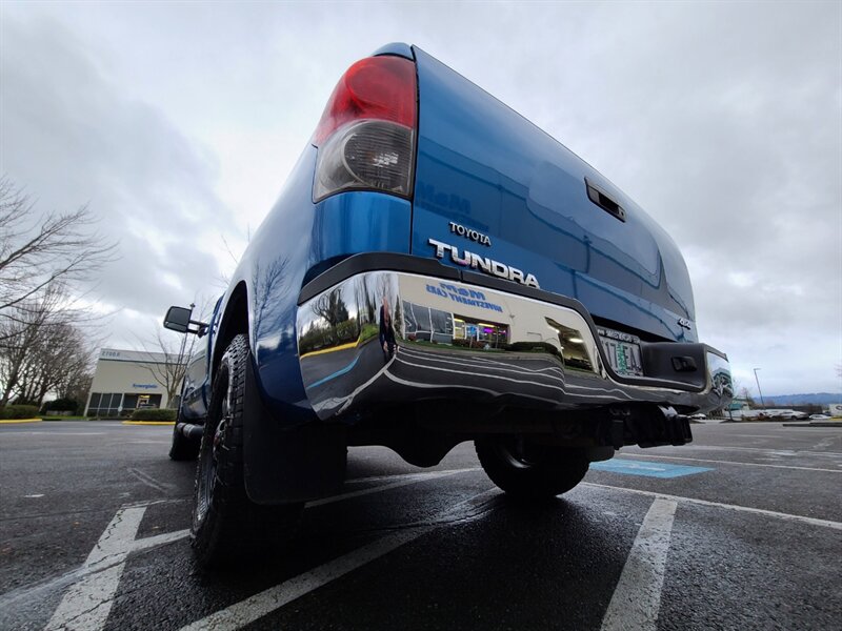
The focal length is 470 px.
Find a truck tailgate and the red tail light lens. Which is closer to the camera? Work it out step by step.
Truck tailgate: pixel (538, 209), depth ≈ 164.3 cm
Red tail light lens: pixel (368, 129), depth ≈ 134.1 cm
Comparison: 134.1 < 164.3
Closer: red tail light lens
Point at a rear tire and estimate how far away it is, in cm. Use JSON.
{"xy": [226, 484], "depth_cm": 154.6}
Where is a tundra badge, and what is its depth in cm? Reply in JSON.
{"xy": [483, 264], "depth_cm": 138.7}
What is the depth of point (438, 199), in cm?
135.2
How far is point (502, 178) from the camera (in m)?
1.557
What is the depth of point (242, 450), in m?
1.516
